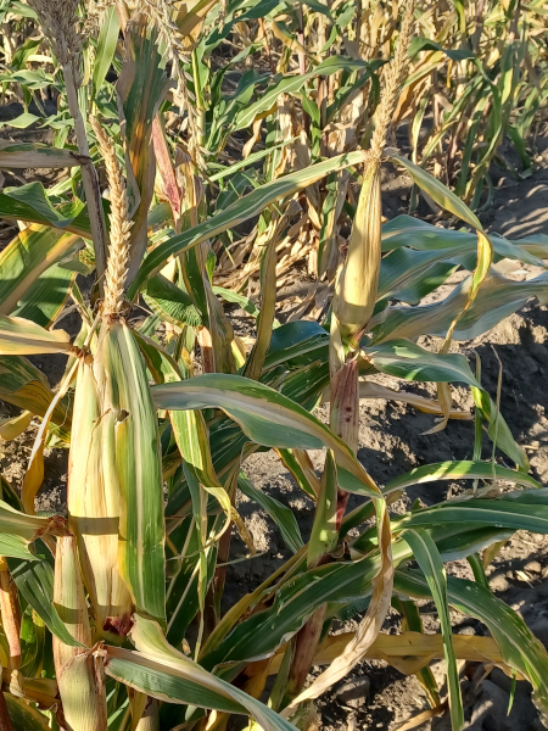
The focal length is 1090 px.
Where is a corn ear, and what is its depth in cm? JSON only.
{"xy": [133, 464], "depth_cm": 82.3}
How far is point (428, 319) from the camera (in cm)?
106.9
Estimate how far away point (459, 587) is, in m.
1.02
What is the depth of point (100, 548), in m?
0.84
